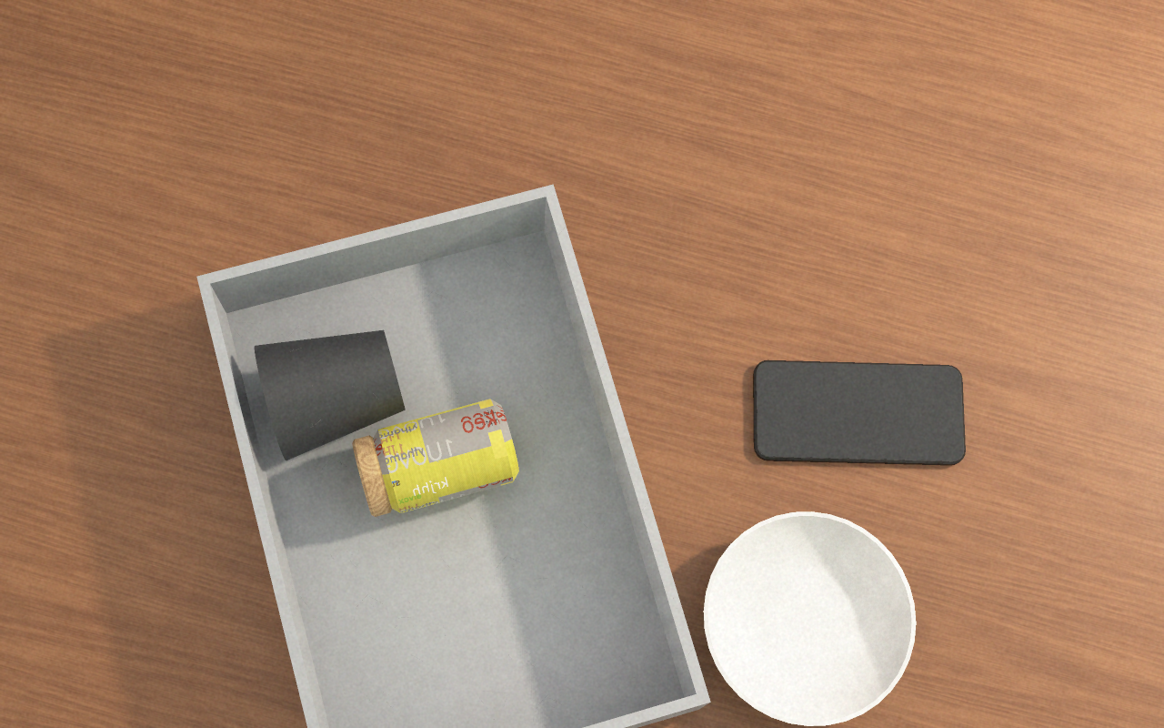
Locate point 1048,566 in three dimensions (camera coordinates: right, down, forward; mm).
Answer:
(339, 147, 1249)

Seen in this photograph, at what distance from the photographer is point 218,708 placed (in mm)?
1199

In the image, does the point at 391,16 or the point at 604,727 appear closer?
the point at 604,727

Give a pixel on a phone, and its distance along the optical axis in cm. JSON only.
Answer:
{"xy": [858, 412], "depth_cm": 126.5}

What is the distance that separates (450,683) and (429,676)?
0.051ft

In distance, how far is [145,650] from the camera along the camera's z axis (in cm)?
120.7

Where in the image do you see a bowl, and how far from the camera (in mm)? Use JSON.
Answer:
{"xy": [809, 619], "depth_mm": 1228}

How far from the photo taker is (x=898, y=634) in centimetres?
121.0

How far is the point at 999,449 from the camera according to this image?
127.0cm

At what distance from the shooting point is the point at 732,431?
1.265m

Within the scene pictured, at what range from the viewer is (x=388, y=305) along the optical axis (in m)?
1.277

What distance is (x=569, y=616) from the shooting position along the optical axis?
122.2 centimetres

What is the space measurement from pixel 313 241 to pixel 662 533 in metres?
0.341

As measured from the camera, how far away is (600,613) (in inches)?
48.17

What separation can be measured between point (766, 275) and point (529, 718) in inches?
14.72

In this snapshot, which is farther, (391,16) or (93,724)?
(391,16)

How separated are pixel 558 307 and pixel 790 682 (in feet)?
1.057

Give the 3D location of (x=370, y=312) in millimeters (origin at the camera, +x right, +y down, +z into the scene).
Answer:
(-157, -38, 1275)
